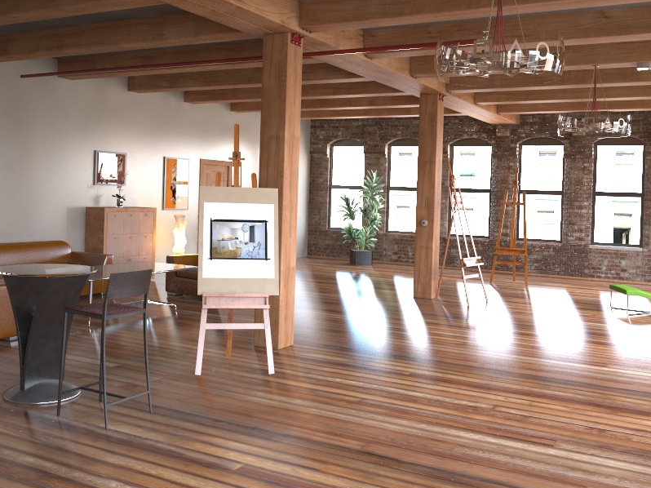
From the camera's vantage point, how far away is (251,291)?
6201 mm

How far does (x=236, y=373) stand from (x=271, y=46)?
3143 millimetres

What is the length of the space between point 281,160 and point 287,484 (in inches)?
147

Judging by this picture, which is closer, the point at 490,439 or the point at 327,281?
the point at 490,439

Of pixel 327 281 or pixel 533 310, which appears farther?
pixel 327 281

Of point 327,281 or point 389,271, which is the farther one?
point 389,271

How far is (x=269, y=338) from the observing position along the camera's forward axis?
6189 millimetres

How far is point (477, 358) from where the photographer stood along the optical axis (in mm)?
7055

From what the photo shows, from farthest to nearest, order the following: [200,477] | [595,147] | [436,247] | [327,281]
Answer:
[595,147], [327,281], [436,247], [200,477]

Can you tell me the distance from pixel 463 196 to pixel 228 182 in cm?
516

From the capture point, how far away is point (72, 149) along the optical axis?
1076 centimetres

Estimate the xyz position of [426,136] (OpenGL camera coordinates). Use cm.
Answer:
(152, 162, -1088)

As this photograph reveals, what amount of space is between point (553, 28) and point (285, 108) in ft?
9.12

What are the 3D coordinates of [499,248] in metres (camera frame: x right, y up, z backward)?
(3.15, -0.07, -13.25)

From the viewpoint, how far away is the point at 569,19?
7072 millimetres

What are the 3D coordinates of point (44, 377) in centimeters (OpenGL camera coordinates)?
(-205, -97, -527)

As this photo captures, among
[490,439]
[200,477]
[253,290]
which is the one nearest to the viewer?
[200,477]

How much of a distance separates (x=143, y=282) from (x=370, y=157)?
1216cm

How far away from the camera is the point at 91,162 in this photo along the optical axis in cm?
1113

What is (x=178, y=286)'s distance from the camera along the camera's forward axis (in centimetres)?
1027

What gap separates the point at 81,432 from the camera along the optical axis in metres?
4.53

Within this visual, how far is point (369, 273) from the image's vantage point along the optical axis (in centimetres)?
1420

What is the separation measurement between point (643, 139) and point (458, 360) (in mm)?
9002
